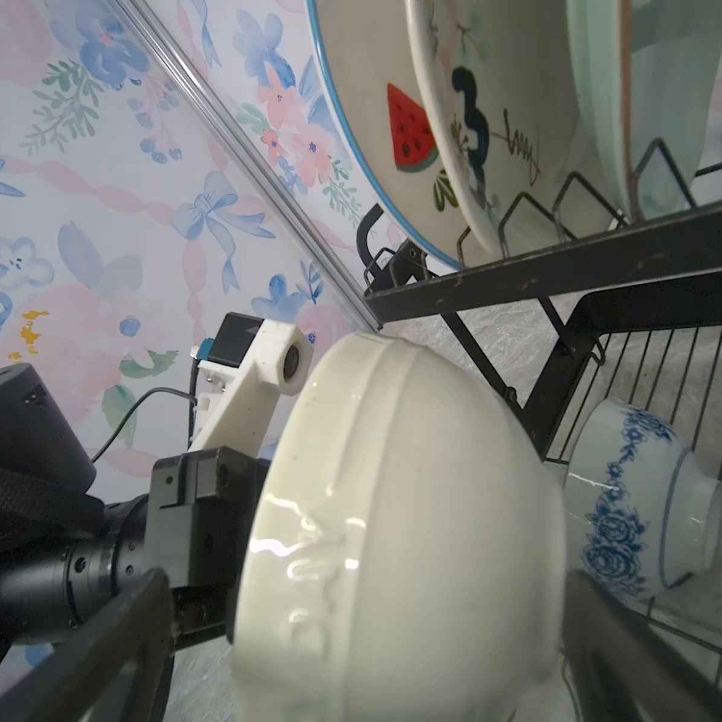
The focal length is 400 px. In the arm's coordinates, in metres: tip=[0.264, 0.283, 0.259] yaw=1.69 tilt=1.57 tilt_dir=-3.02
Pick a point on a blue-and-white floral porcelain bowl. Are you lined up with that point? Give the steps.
Blue-and-white floral porcelain bowl: pixel (642, 502)
Spot straight below the gripper: below the image
Error right in the image ~ 0.074 m
Error up in the image ~ 0.090 m
Image right, in the arm's axes = (cos(yaw), sin(yaw)) = (cos(1.69), sin(1.69)) = (-0.119, 0.993)
Image up, in the arm's axes = (-sin(yaw), cos(yaw)) = (-0.993, -0.119)
Move = error right * image right + error up * image up = 0.074 * (-0.119, 0.993) + 0.090 * (-0.993, -0.119) = (-0.098, 0.063) m
Target = tip + move = (0.264, 0.283) + (-0.098, 0.063) = (0.166, 0.346) m
Distance to move = sqrt((-0.098)**2 + 0.063**2) = 0.117 m
Lined up (within 0.02 m)? 0.117 >= 0.02, so no
